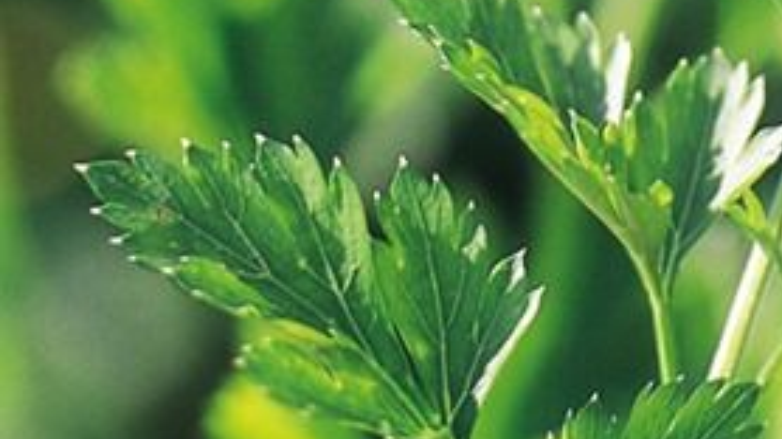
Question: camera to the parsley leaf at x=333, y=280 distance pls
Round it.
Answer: The camera is 28 cm from the parsley leaf at x=333, y=280.

